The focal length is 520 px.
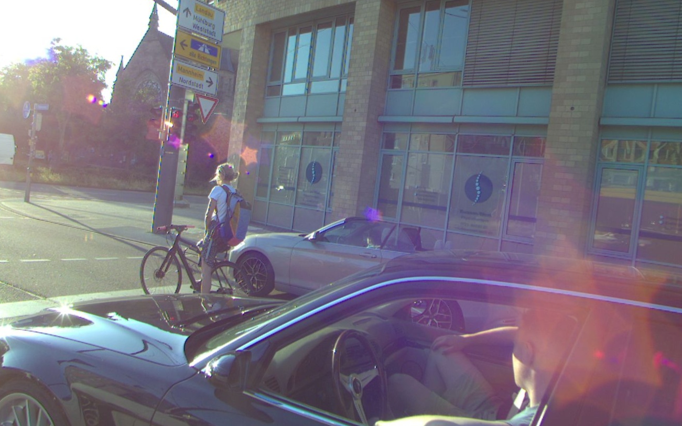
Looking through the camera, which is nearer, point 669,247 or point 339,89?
point 669,247

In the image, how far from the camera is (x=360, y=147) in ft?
47.5

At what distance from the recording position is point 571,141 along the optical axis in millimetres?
11465

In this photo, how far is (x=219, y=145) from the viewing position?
7694 centimetres

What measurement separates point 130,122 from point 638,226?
5013 centimetres

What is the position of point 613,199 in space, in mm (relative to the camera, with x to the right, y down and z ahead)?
(5801, -287, 11818)

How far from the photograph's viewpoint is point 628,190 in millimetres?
11684

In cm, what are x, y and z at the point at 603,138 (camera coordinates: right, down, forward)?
(564, -156, 1185)

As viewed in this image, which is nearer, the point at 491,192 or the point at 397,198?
the point at 491,192

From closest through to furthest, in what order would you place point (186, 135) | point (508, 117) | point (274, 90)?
point (508, 117) < point (274, 90) < point (186, 135)

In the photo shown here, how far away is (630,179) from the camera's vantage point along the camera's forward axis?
11.6 m

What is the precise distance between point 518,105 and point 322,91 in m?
8.70

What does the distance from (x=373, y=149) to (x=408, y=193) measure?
60.8 inches

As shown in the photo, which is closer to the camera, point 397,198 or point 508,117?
point 508,117

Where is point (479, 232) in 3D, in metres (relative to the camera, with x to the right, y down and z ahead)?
(3.39, 0.45, 13.26)

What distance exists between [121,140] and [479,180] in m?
47.4

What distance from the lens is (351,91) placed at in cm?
1479

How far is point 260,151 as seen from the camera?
18.5m

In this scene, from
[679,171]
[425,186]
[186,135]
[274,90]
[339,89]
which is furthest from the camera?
[186,135]

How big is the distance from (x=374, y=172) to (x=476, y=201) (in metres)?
3.01

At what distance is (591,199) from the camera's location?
11833 mm

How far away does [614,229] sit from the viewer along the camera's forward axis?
11.7 meters

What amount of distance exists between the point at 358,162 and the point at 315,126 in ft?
9.18
